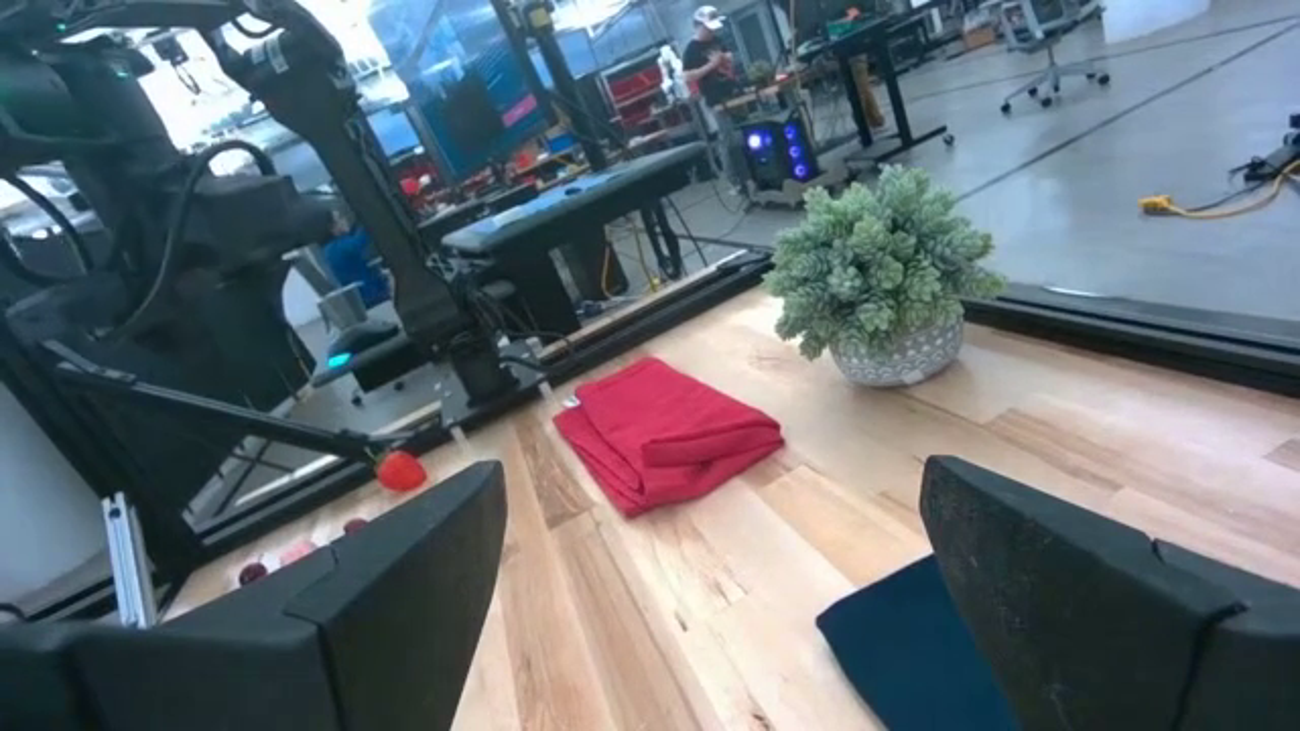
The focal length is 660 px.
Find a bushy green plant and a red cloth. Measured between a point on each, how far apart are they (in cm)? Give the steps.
Bushy green plant: pixel (878, 271), depth: about 40.1 cm
Red cloth: pixel (638, 415), depth: about 58.4 cm
Gap in the image plane: about 18.0 cm
Depth gap = 58.4 - 40.1 = 18.3 cm
Distance = sqrt(gap in the image plane^2 + depth gap^2) = sqrt(18.0^2 + 18.3^2) = 25.7 cm
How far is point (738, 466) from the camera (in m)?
0.456
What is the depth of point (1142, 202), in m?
2.530
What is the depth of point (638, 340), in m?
0.792
